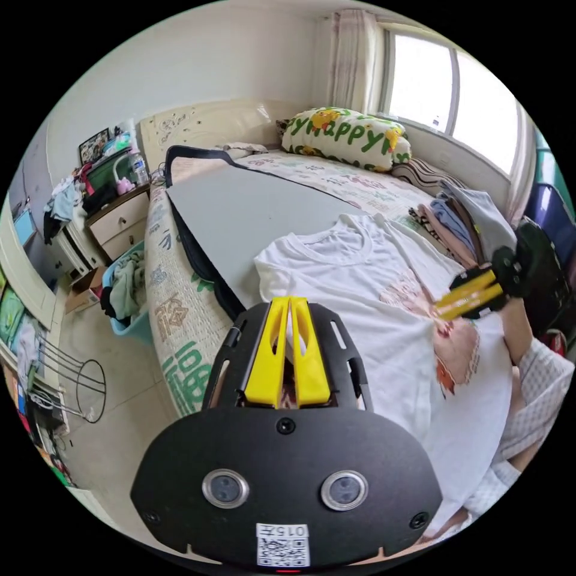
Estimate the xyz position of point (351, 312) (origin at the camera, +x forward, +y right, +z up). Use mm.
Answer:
(241, 90, -28)

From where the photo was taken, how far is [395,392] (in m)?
0.167

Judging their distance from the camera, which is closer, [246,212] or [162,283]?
[162,283]

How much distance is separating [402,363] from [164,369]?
35.2 centimetres

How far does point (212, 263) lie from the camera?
0.299 metres

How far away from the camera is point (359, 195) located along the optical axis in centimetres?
56.4

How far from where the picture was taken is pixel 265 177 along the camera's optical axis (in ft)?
2.142

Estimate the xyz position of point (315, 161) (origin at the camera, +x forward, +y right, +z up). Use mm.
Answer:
(987, 180, 956)

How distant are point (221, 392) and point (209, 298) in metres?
0.235

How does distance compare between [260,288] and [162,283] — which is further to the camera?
[162,283]

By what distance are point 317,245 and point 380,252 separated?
0.140m

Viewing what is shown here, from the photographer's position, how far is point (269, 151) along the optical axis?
4.001 ft

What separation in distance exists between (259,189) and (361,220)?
0.378 metres

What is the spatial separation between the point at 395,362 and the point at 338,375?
0.182 meters

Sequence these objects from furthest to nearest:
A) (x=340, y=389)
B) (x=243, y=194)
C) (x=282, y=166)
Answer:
(x=282, y=166)
(x=243, y=194)
(x=340, y=389)

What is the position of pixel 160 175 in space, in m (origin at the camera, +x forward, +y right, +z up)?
(0.772, -0.902, 0.814)

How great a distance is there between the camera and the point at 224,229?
368mm

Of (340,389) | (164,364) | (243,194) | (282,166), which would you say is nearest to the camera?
(340,389)

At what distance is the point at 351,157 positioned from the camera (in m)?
0.980

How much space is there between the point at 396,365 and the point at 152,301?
45.0cm

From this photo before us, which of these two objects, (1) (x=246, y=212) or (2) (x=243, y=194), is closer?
(1) (x=246, y=212)

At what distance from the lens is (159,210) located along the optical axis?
51.4cm

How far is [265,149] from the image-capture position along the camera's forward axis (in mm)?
1143
